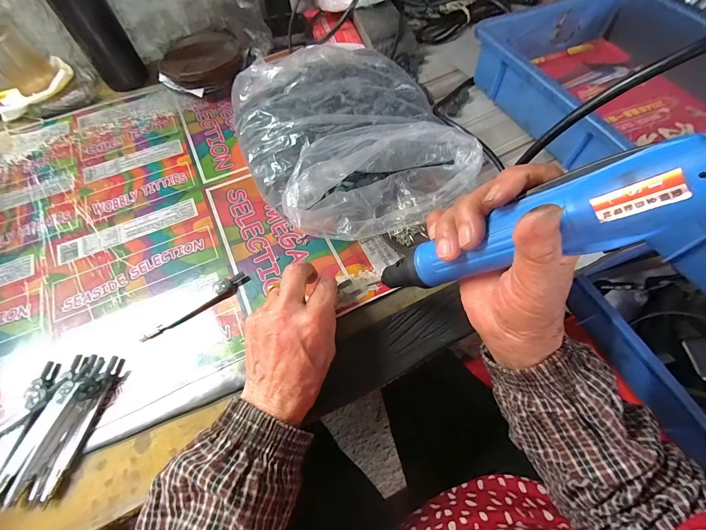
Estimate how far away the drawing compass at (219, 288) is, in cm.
32.0
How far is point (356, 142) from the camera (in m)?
0.351
